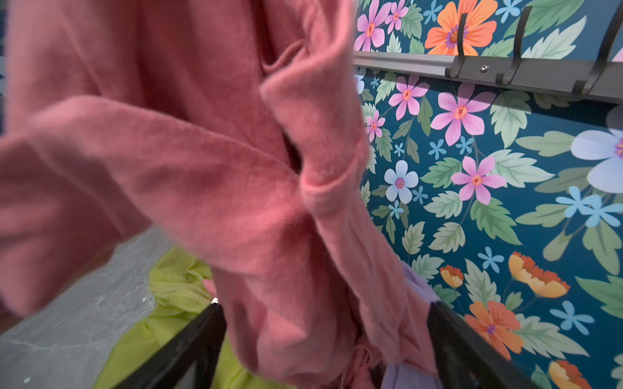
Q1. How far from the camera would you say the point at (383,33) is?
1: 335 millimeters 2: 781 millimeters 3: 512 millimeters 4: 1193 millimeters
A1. 3

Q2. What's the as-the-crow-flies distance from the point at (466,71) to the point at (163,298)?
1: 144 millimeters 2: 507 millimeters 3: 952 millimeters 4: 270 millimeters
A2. 2

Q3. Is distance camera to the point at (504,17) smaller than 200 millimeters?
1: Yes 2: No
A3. 2

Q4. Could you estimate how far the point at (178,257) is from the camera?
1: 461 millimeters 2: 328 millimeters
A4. 2

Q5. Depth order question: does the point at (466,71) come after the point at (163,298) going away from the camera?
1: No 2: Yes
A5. 2

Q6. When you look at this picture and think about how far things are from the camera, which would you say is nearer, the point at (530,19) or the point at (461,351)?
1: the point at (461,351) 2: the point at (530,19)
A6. 1

